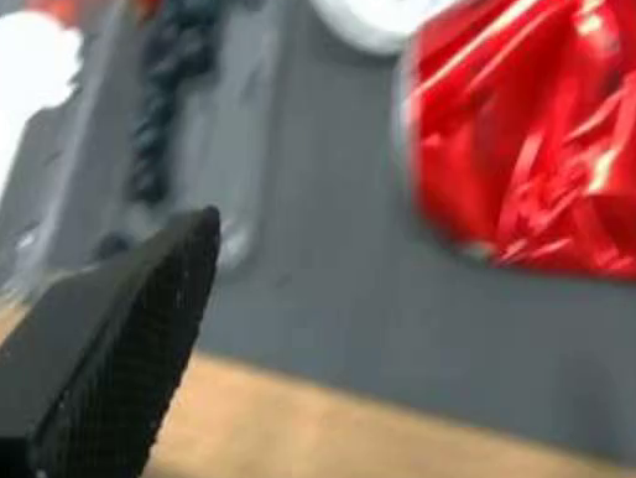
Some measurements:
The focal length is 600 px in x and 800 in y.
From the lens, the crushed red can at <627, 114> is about 181 millimetres away.
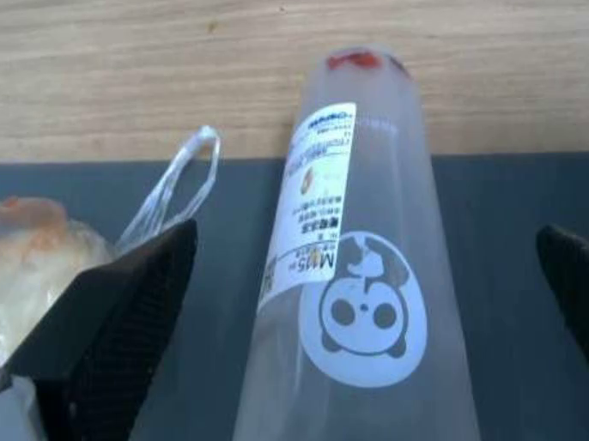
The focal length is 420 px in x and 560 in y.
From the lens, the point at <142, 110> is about 248 millimetres away.
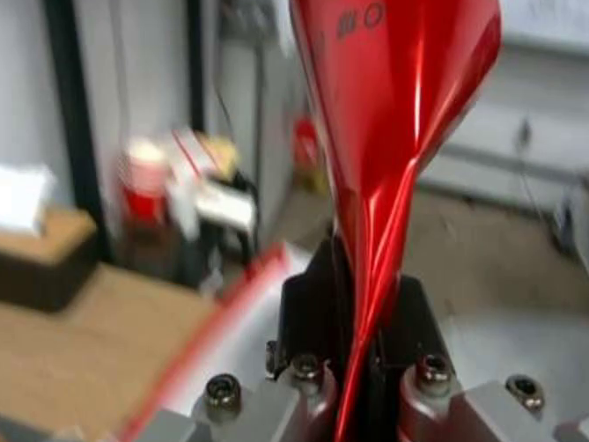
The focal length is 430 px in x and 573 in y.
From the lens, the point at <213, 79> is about 1484 millimetres away.
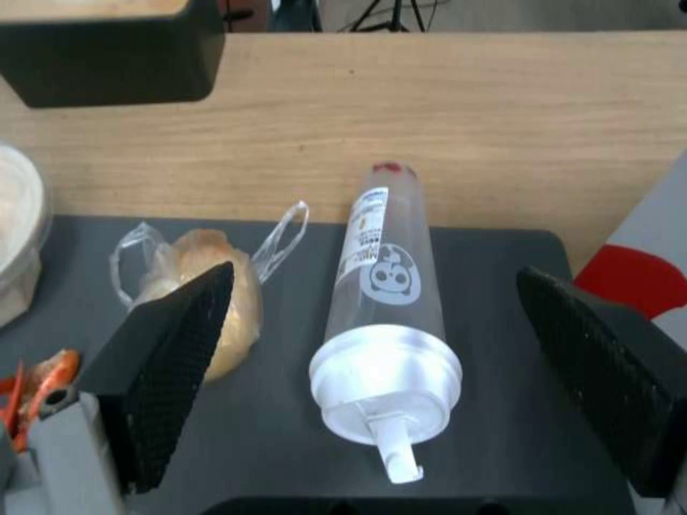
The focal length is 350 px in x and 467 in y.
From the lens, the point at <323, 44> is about 446 millimetres away.
